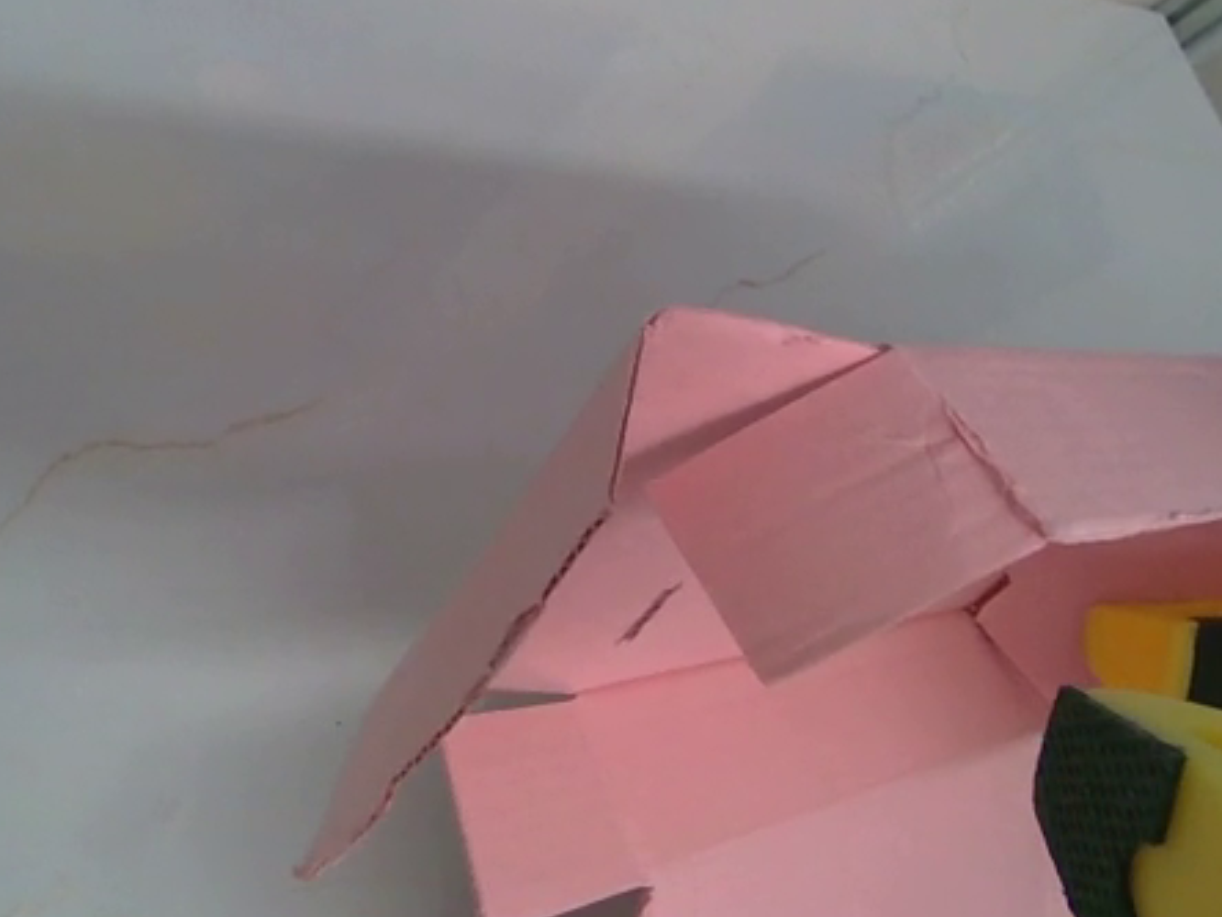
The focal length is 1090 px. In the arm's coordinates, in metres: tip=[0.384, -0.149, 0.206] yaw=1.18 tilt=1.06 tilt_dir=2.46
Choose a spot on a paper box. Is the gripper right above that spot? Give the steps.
Paper box: pixel (805, 565)
Where the gripper would land: (119, 897)
Offset right in the picture ≈ 0.055 m
Offset up in the picture ≈ 0.031 m
Picture right, in the arm's axes = (cos(yaw), sin(yaw)) = (cos(1.18), sin(1.18)) = (0.381, 0.925)
Picture up, in the arm's axes = (-sin(yaw), cos(yaw)) = (-0.925, 0.381)
Move = offset right × picture right + offset up × picture up = 0.055 × (0.381, 0.925) + 0.031 × (-0.925, 0.381) = (-0.008, 0.063) m
New position = tip + move = (0.384, -0.149) + (-0.008, 0.063) = (0.376, -0.086) m
Length of the move = √((-0.008)² + 0.063²) = 0.064 m
Lined up (within 0.02 m)? 0.064 ≥ 0.02, so no
